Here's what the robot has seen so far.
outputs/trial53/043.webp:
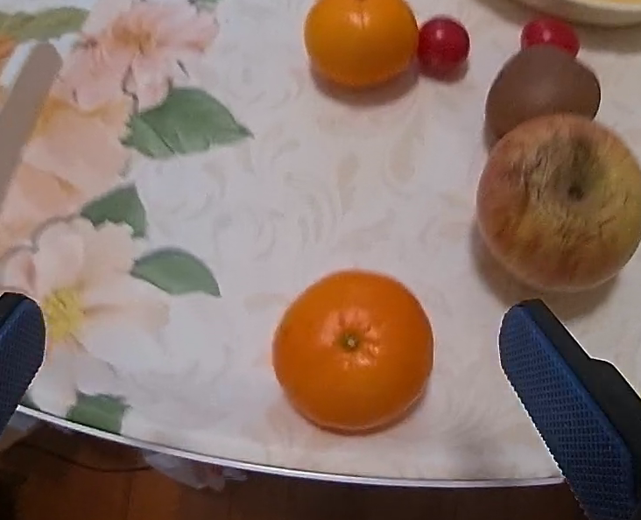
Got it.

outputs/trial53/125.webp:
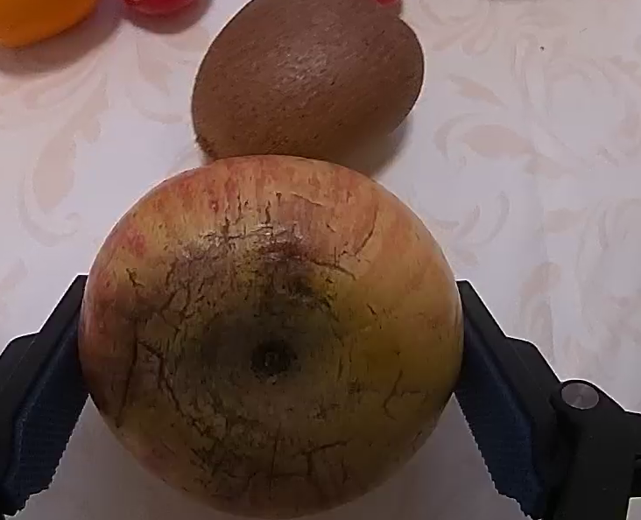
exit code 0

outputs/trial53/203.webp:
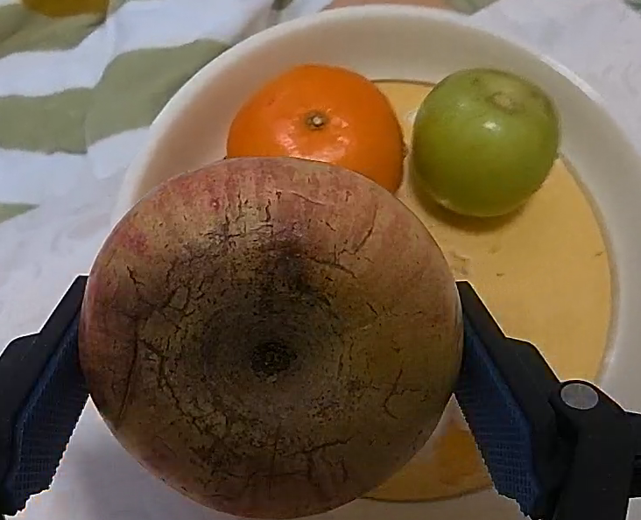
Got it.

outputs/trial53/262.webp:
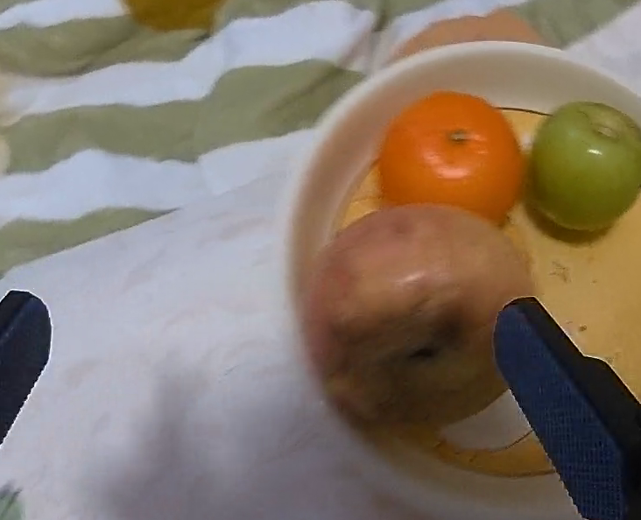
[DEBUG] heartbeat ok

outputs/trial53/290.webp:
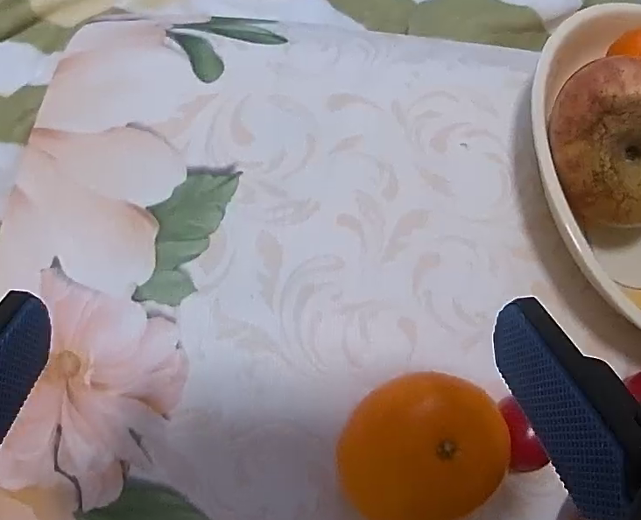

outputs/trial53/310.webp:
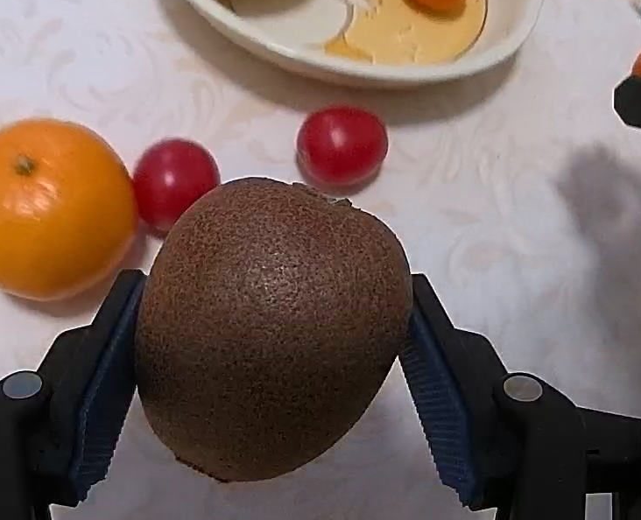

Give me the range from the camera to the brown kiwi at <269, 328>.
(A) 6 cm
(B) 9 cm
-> B
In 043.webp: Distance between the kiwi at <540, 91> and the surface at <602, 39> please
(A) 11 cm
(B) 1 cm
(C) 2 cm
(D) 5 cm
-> A
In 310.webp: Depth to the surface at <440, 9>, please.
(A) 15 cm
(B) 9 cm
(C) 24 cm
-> C
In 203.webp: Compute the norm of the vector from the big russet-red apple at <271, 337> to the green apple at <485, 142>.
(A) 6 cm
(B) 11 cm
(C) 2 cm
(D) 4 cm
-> B
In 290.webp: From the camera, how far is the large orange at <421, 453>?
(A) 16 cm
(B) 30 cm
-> A
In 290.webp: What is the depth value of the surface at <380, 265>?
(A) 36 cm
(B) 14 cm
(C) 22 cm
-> C
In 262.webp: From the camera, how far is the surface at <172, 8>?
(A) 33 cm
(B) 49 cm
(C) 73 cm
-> B
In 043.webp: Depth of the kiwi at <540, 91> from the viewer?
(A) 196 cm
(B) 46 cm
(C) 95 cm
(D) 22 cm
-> D
